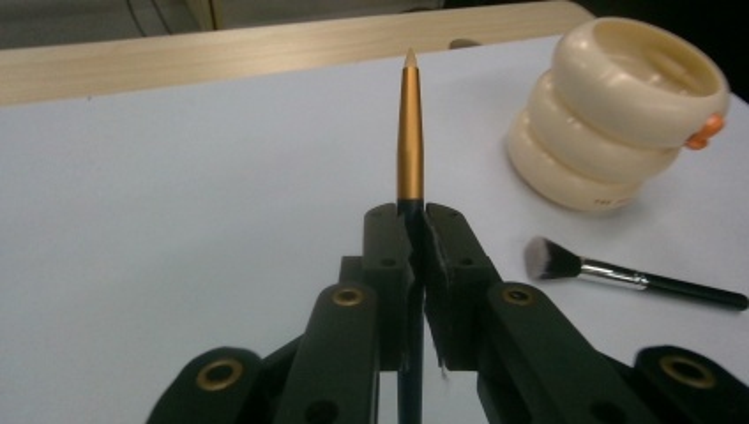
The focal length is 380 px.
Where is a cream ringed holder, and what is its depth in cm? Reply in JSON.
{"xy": [613, 124], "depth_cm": 21.6}
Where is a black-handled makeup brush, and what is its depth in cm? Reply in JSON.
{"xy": [619, 272], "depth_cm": 23.8}
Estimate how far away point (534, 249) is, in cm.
23.8
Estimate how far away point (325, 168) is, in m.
0.26
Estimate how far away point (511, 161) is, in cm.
29.6
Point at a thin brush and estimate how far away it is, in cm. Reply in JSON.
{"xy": [408, 133], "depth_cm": 8.9}
